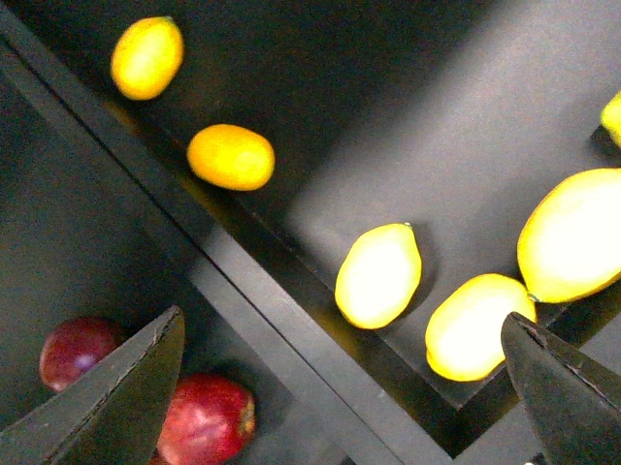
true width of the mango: 56 mm
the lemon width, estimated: 53 mm
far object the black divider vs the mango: the mango
